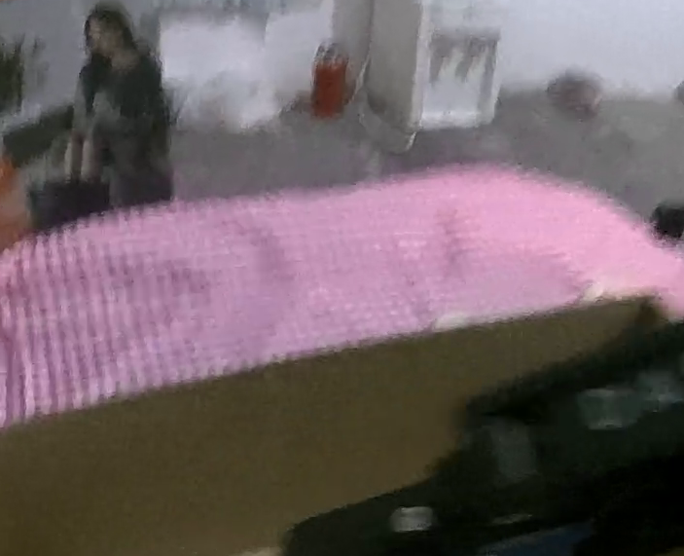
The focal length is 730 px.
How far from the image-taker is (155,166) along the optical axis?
1.194 metres

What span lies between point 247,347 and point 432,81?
55.99 inches

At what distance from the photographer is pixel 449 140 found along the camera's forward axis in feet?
5.699

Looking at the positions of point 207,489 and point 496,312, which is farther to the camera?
point 496,312

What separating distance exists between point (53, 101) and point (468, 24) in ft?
3.286

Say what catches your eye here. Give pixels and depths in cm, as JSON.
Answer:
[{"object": "pink checked cloth", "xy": [201, 294], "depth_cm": 43.3}, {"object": "cardboard box", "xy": [251, 410], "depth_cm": 25.8}]

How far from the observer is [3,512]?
0.779 ft

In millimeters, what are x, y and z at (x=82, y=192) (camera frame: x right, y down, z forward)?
(-412, -151, 1137)

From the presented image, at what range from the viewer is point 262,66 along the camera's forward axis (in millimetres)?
1747

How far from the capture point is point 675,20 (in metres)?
2.020

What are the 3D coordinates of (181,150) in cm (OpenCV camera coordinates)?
(-34.4, -29.1, 159.0)

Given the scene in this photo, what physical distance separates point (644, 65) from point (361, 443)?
2.160 m

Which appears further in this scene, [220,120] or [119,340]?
[220,120]

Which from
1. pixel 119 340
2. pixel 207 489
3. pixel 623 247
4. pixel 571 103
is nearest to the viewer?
pixel 207 489

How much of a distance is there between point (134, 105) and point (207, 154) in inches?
18.84

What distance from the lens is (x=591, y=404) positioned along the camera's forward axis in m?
0.103

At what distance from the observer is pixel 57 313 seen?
0.404 m

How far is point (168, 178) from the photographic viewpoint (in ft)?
4.013
